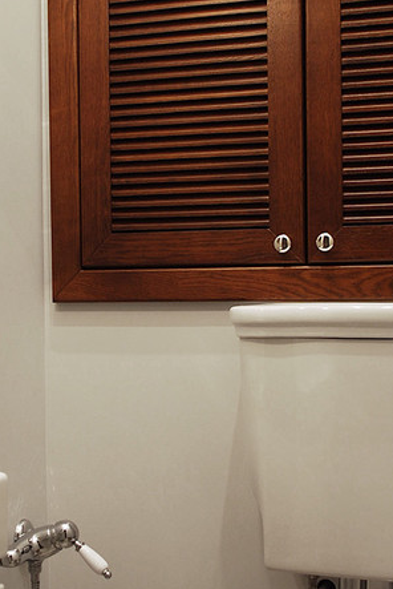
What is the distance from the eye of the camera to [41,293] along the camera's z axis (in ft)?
6.50

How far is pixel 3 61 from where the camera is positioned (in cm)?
184

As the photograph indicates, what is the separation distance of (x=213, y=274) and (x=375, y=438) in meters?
0.45

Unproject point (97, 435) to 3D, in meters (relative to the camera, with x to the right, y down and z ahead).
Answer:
(-0.19, 0.26, 1.96)

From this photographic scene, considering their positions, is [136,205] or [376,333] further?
[136,205]

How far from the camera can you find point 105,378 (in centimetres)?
195

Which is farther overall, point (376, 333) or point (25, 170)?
point (25, 170)

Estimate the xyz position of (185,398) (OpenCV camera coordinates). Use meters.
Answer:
(-0.02, 0.19, 1.91)

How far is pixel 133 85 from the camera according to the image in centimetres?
193

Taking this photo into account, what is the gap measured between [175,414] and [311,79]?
645mm

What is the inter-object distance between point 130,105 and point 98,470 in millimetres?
680

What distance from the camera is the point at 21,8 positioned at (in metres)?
1.91

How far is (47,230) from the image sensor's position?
6.52ft

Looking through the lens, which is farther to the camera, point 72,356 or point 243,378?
point 72,356

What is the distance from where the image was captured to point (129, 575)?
1.94 meters

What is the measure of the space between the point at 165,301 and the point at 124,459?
0.30 m

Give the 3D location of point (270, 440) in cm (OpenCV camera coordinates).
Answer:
(11, 22, 163)

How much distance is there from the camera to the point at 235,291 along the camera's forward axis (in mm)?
1857

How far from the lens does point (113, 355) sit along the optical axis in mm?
1948

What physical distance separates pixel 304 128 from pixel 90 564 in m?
0.81

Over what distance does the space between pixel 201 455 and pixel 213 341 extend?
8.1 inches
